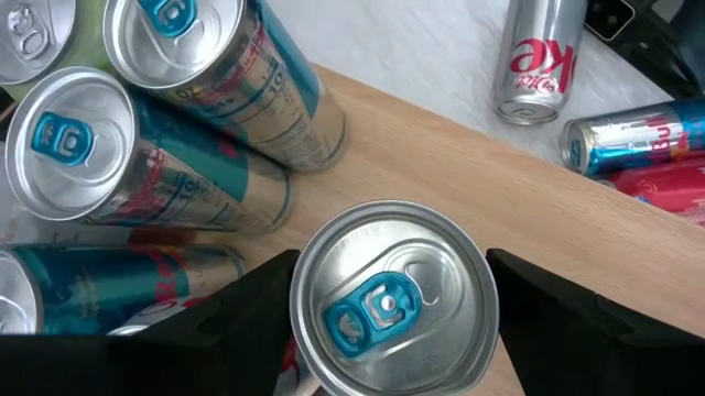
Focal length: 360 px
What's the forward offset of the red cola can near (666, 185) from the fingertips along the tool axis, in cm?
Around 16.0 cm
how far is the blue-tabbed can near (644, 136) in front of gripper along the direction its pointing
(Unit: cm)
Around 19.0 cm
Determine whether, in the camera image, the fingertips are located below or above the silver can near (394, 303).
Above
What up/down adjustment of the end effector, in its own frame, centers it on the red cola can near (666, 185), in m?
0.024 m down
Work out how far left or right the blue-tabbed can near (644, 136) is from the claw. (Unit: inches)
8.8 in right
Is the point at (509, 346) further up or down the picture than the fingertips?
Down
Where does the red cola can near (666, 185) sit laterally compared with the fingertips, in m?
0.226 m right
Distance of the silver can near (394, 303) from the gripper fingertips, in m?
Around 0.023 m
